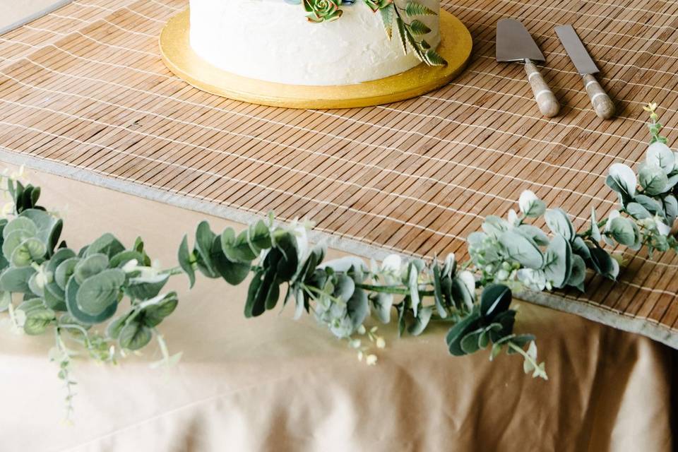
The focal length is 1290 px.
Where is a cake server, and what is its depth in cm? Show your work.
Pixel: (527, 55)
Edges: (501, 19), (555, 115)
Size in the image = sqrt((555 - 501)^2 + (115 - 19)^2) = 110 px
Physical size: about 13.7 cm
Depth = focal length * physical size / size in the image = 1290 * 13.7 / 110 = 160.7 cm
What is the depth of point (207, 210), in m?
1.30
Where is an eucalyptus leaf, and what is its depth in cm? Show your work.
Pixel: (205, 249)
Edges: (202, 221), (207, 277)
Size in the image = sqrt((207 - 202)^2 + (277 - 221)^2) = 56 px
Physical size: about 4.7 cm
Depth = focal length * physical size / size in the image = 1290 * 4.7 / 56 = 108.3 cm
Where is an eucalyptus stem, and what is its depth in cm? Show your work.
Pixel: (65, 374)
Edges: (58, 328), (71, 421)
Size in the image = sqrt((71 - 58)^2 + (421 - 328)^2) = 94 px
Physical size: about 7.8 cm
Depth = focal length * physical size / size in the image = 1290 * 7.8 / 94 = 107.0 cm
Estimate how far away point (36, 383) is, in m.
1.11
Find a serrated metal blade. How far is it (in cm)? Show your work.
Pixel: (576, 50)
Edges: (560, 25), (591, 73)
Size in the image = sqrt((591 - 560)^2 + (73 - 25)^2) = 57 px
Physical size: about 7.1 cm
Depth = focal length * physical size / size in the image = 1290 * 7.1 / 57 = 160.7 cm
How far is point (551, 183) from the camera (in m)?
1.35
